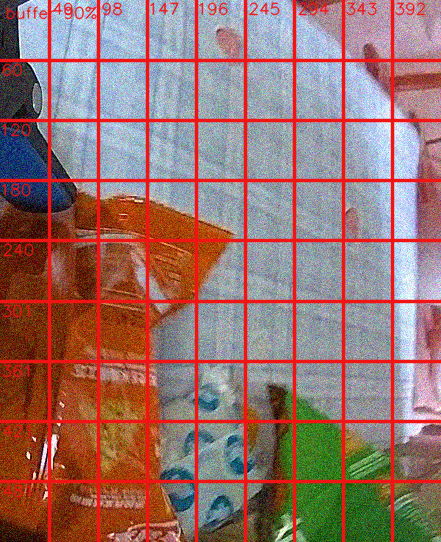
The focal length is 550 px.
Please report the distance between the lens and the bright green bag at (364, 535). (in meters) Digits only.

0.188

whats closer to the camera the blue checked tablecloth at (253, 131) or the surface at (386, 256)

blue checked tablecloth at (253, 131)

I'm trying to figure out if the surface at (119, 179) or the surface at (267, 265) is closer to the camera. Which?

surface at (119, 179)

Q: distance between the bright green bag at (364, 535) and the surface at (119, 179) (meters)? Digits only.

0.173

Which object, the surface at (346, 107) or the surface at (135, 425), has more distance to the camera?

surface at (346, 107)

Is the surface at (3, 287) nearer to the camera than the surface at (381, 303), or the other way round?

surface at (3, 287)

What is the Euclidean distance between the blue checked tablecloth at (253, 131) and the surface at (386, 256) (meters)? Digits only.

0.191

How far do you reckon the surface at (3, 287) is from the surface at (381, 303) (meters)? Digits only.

0.354

